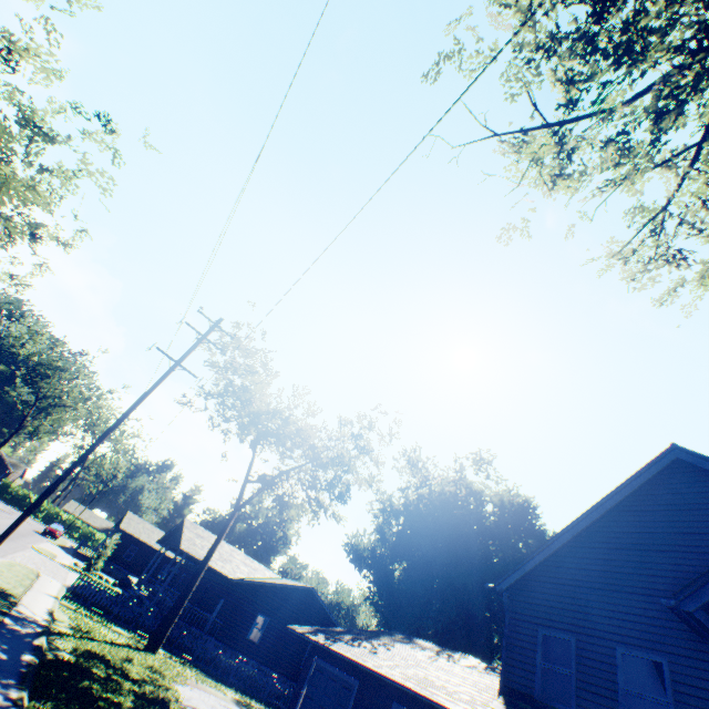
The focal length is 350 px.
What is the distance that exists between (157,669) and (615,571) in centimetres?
1773

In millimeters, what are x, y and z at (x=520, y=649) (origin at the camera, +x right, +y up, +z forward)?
(4789, -8536, 10250)

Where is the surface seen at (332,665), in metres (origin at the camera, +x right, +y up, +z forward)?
(-0.92, -13.16, 15.02)

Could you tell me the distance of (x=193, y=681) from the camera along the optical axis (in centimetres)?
1638

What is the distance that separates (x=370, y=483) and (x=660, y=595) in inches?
665

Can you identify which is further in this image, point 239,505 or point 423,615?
point 423,615

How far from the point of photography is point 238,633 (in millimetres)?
25094

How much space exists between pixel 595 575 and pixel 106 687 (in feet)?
47.0

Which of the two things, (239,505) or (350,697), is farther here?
(239,505)

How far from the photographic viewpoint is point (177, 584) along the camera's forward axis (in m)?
38.5

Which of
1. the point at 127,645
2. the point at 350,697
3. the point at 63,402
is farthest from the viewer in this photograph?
the point at 63,402

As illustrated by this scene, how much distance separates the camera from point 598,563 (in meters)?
10.2

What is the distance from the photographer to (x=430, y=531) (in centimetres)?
4003

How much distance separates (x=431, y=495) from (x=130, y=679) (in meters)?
34.9

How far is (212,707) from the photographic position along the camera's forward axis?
559 inches

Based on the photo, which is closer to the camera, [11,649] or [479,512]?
[11,649]

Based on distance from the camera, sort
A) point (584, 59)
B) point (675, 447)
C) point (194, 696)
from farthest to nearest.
point (194, 696) → point (675, 447) → point (584, 59)

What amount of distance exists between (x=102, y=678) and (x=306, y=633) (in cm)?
800

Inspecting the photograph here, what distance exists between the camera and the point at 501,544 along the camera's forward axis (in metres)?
38.9

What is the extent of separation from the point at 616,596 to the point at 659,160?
11452 mm

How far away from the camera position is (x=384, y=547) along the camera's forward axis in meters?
40.5

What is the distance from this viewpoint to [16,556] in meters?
21.4

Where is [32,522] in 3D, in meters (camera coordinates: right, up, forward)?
(-49.22, -25.67, 54.22)
